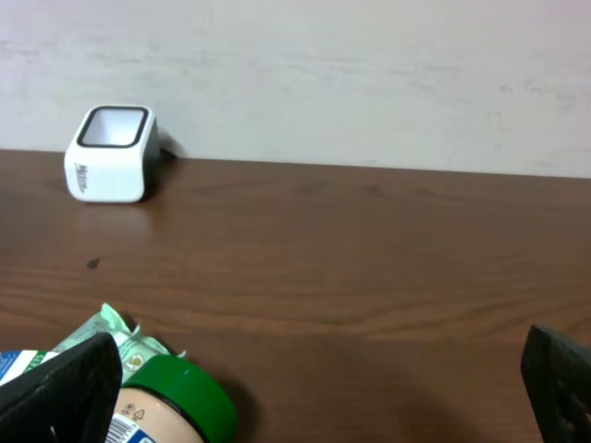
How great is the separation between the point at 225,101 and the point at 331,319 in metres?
0.361

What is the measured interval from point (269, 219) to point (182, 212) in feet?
0.337

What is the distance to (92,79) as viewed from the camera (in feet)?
1.817

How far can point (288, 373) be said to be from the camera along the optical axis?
289 mm

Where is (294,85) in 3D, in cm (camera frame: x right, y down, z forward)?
(0.0, -18.6, 54.6)

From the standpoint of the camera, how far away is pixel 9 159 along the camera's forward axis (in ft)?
1.926

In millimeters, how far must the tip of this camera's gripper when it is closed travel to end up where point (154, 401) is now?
136

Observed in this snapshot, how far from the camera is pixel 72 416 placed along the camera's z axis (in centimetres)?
8.3

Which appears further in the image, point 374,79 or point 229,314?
point 374,79

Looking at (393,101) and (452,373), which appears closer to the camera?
(452,373)

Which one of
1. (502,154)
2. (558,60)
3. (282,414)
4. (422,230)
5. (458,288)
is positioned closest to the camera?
(282,414)

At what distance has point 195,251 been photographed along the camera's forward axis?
410 mm

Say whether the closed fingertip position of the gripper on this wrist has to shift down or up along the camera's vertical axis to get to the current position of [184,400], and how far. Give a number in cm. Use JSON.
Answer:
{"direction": "down", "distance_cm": 5.5}

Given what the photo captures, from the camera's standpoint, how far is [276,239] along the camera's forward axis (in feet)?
1.423

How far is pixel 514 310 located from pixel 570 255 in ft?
0.442

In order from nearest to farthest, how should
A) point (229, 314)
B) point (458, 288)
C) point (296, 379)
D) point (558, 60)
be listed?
point (296, 379)
point (229, 314)
point (458, 288)
point (558, 60)

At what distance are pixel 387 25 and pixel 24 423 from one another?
0.545 metres

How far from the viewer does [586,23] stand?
491 mm

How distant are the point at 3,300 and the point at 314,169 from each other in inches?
15.63

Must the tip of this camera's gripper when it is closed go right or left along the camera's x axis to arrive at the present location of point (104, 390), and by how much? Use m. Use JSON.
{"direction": "left", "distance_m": 0.047}

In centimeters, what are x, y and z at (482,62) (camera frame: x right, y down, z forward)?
(24.9, -21.3, 51.9)

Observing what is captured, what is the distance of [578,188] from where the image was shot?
0.564 meters

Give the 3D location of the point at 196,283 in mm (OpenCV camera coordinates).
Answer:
(-90, 57, 370)

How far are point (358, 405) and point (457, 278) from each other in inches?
6.97

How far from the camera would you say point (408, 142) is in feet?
1.900

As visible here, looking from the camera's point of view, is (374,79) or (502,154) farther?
(502,154)

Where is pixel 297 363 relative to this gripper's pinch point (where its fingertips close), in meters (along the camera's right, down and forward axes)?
(-0.003, 0.071, 0.201)
